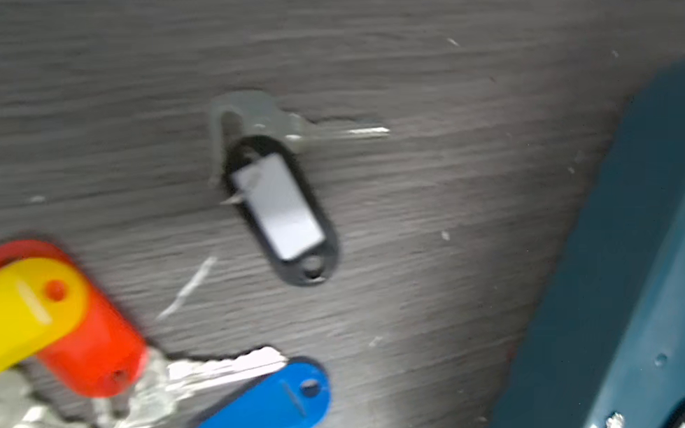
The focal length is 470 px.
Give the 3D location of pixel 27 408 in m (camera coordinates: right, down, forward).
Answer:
(-0.086, 0.052, 0.157)

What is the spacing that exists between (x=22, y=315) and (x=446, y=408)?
13.2 cm

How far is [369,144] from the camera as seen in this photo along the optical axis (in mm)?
161

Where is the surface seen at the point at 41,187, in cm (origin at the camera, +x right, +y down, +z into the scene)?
(-8.0, -0.6, 15.4)

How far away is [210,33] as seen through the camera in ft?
0.505

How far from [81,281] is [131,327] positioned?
0.058ft

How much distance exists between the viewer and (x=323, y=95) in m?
0.158

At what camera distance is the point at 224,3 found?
0.154m

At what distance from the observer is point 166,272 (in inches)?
6.27

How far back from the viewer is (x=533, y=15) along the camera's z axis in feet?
0.529

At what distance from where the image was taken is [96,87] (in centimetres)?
15.3

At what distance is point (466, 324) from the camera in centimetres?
17.0

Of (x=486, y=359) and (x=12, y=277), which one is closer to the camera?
(x=12, y=277)

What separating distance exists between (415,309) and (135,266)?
8.8 cm

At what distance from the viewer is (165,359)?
16.0 centimetres

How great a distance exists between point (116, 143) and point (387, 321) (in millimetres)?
97

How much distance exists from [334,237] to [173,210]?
4.8 centimetres

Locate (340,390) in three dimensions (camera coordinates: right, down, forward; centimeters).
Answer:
(0.1, 5.8, 16.8)

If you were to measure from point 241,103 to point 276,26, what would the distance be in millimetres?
25
